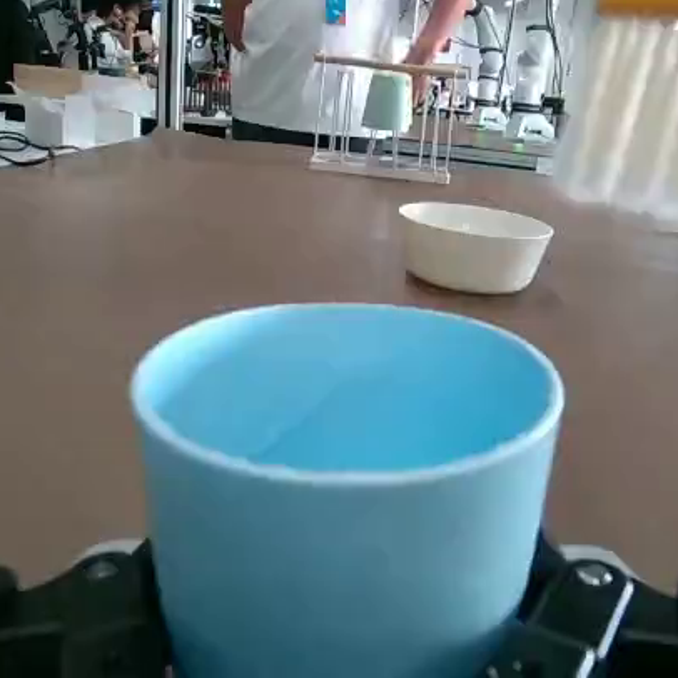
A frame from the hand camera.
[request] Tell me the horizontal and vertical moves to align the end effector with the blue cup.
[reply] Left 0.001 m / up 0.016 m
